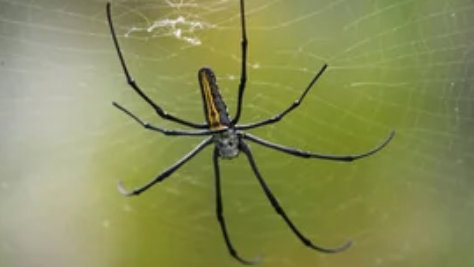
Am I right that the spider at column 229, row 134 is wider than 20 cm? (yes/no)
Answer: no
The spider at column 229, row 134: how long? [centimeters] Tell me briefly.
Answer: 14.5 cm end to end.
